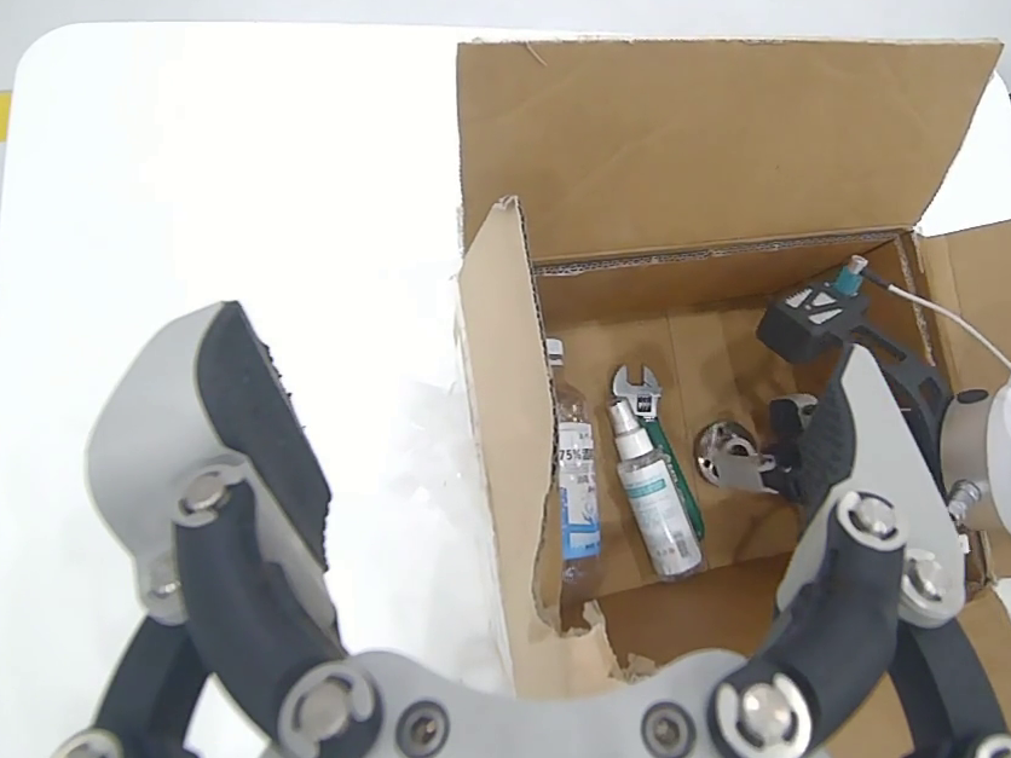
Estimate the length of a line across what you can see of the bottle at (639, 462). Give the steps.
Real span ≈ 14.2 cm
Edges: (615, 401), (684, 575)
Span in the image = √((684 - 615)² + (575 - 401)²) = 187 px
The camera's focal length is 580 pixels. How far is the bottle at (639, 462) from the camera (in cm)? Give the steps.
Depth = focal length · real span / span in the image = 580 · 14.2 / 187 = 44.0 cm
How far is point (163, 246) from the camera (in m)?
0.436
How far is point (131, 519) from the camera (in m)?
0.080
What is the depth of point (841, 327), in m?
0.328
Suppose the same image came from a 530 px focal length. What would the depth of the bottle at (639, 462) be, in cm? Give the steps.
Depth = focal length · real span / span in the image = 530 · 14.2 / 187 = 40.2 cm
